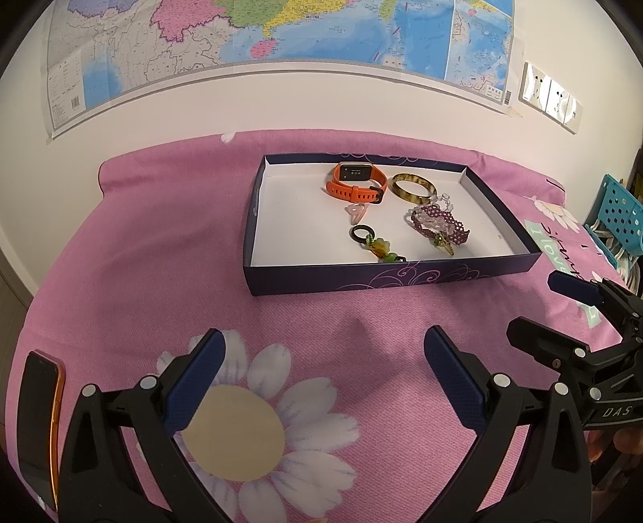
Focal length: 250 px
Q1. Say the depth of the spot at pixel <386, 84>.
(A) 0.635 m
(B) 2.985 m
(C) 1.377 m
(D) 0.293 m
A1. D

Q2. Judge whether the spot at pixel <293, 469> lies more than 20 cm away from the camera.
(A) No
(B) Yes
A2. A

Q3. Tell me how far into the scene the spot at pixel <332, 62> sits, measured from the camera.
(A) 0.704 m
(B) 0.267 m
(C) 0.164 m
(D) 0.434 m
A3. B

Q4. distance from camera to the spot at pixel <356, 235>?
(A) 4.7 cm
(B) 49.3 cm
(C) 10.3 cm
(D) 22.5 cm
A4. D

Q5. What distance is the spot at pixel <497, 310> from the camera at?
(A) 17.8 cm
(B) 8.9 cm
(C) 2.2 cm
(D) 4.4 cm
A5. A

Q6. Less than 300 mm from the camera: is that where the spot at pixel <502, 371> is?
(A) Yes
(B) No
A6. A

